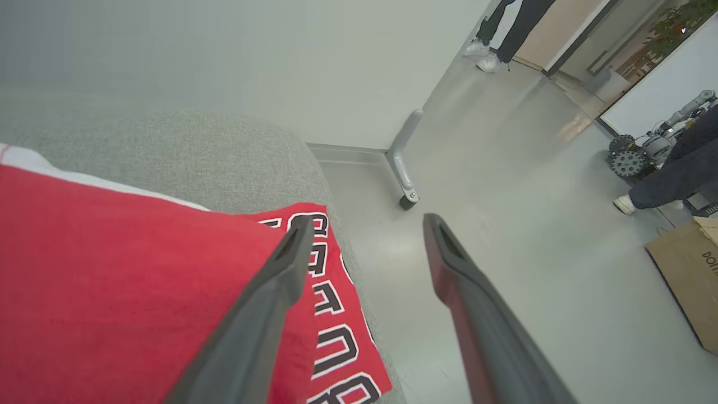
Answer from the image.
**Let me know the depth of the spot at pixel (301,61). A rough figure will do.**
59 cm

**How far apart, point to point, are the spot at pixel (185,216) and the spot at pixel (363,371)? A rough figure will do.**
15 cm

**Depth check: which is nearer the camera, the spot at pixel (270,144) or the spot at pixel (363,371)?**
The spot at pixel (363,371)

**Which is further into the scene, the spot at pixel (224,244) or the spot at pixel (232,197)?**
The spot at pixel (232,197)

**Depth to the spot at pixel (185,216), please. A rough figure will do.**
14 cm

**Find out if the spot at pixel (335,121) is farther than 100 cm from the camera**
No

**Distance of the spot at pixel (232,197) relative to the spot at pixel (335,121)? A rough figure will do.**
55 cm

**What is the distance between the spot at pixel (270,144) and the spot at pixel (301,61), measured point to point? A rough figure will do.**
36 cm

